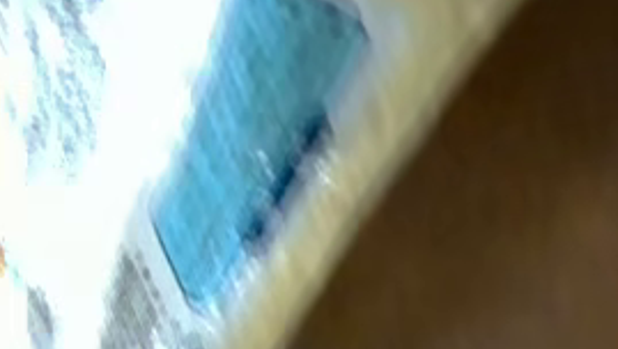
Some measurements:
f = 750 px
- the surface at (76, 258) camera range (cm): 17.0
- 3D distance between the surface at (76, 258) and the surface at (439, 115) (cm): 8.6
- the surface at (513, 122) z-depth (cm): 14.9
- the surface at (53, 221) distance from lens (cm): 17.4
